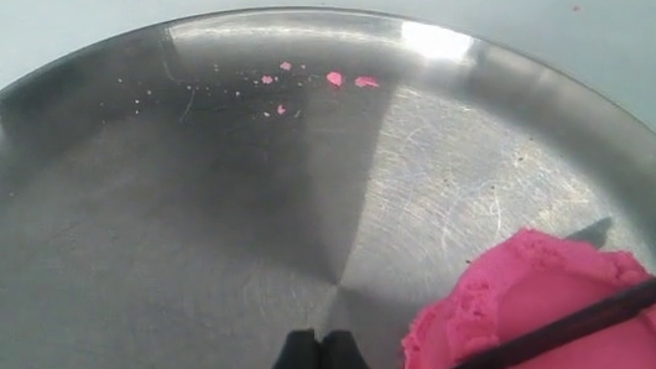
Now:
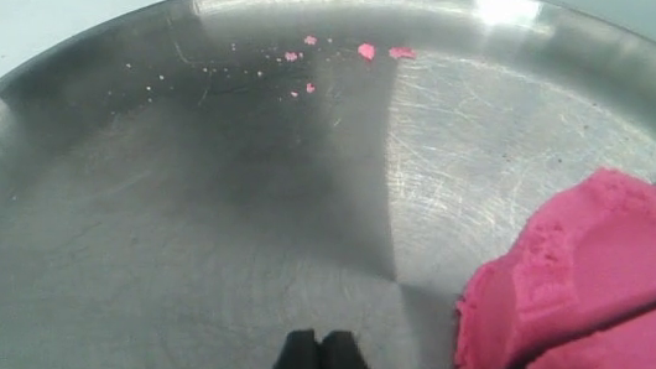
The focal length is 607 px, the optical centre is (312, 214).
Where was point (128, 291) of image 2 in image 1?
[104, 280]
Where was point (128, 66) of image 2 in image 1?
[119, 81]
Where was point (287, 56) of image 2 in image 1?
[264, 79]
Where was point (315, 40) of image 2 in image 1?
[289, 66]
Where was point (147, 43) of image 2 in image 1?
[137, 62]
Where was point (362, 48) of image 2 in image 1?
[330, 76]
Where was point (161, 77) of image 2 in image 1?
[149, 92]
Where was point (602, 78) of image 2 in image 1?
[539, 116]
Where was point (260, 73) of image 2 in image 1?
[238, 93]
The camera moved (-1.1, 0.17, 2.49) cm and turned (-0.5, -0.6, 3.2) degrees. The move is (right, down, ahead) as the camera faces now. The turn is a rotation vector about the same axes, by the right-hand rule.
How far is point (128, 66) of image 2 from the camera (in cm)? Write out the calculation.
In image 1: (119, 81)
Lens distortion: small
Without the rotation = (119, 81) rotated by (0.5, 0.6, -3.2) degrees = (118, 87)
Disparity in y = 87 - 66 = 21 px
Pixels from centre = 87 - 214 = -127 px
Depth = (focal length * move down - pixels from centre * move ahead) / disparity = (607 * 0.17 - (-127) * 2.49) / 21 = (103.19 - (-316.23)) / 21 = 419.42 / 21 = 20.0 cm
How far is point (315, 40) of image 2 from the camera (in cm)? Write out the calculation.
In image 1: (289, 66)
Lens distortion: small
Without the rotation = (289, 66) rotated by (0.5, 0.6, -3.2) degrees = (287, 62)
Disparity in x = 287 - 315 = -28 px
Pixels from centre = 287 - 312 = -25 px
Depth = (focal length * move right - pixels from centre * move ahead) / disparity = (607 * (-1.1) - (-25) * 2.49) / (-28) = (-667.7 - (-62.25)) / (-28) = -605.45 / (-28) = 21.6 cm
